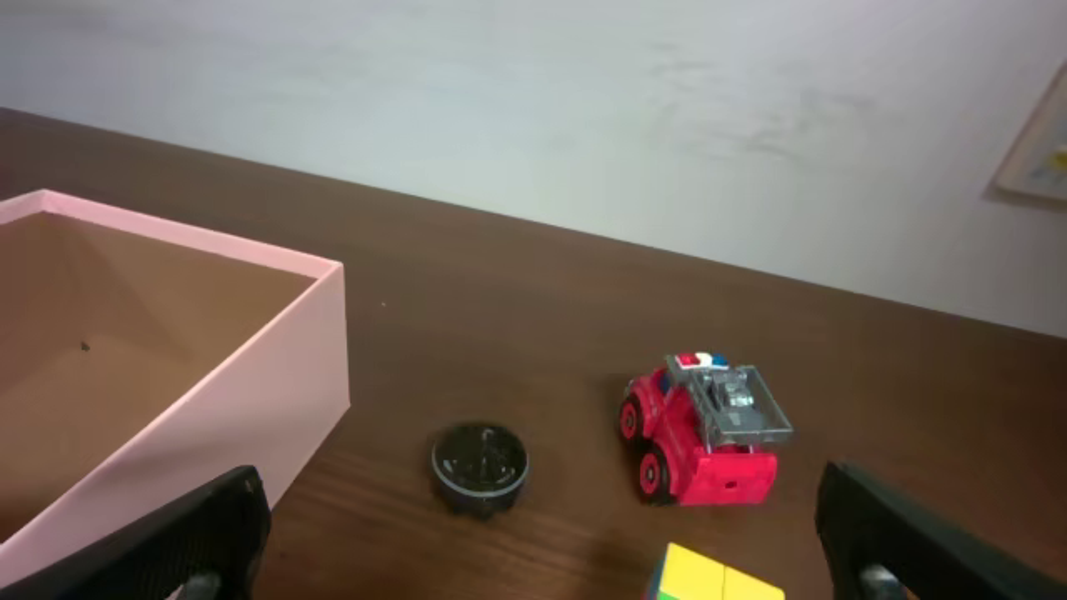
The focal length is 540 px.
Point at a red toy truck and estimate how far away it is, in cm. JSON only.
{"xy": [702, 415], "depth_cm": 27.3}
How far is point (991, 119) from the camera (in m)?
0.493
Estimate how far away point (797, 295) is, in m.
0.563
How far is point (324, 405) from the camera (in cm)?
30.2
